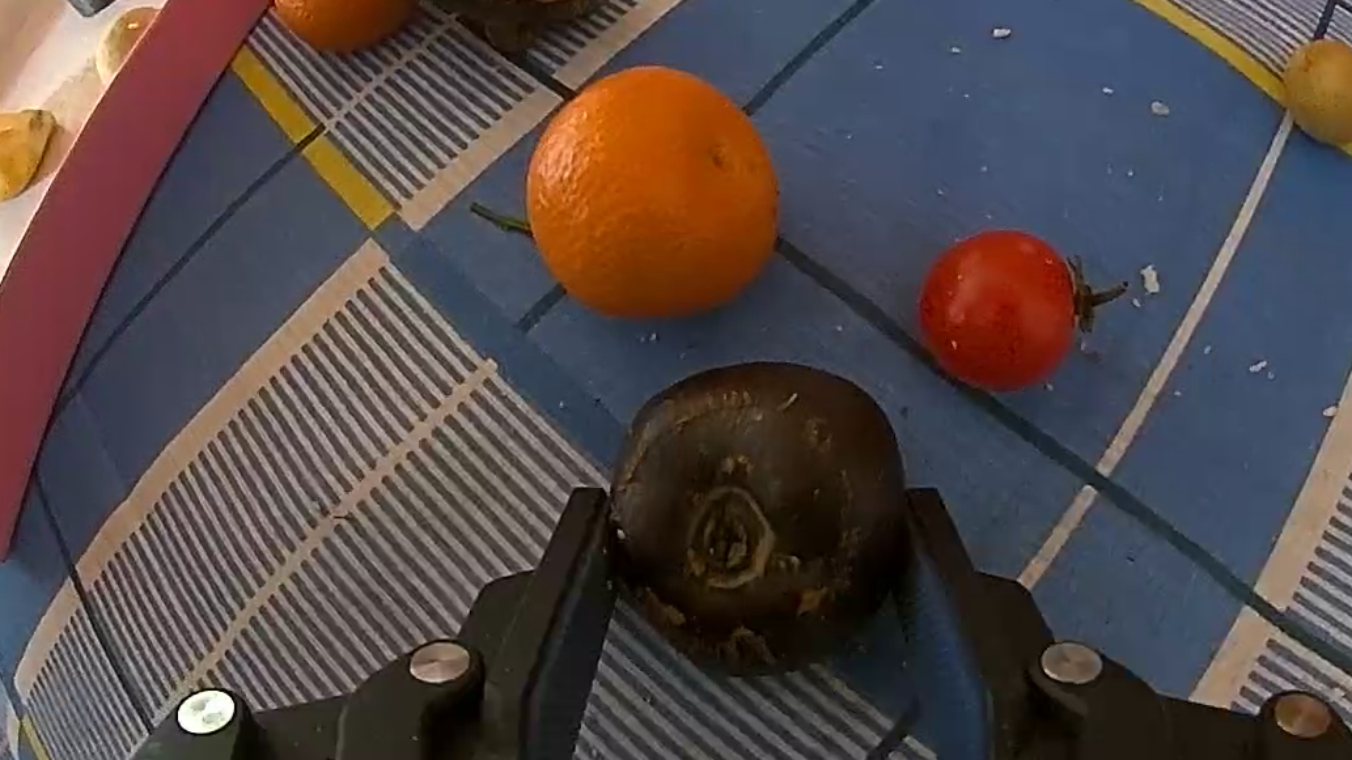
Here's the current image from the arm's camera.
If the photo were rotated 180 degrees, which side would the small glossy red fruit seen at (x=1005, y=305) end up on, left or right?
Left

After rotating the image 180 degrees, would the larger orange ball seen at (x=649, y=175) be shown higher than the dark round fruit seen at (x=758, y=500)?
No

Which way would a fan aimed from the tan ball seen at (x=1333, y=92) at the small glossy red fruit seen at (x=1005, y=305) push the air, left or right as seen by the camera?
Left

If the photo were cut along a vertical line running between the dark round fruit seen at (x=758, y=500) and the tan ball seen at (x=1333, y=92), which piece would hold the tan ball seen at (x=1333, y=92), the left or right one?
Right

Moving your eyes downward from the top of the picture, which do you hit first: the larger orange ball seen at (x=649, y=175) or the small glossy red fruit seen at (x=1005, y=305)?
The larger orange ball

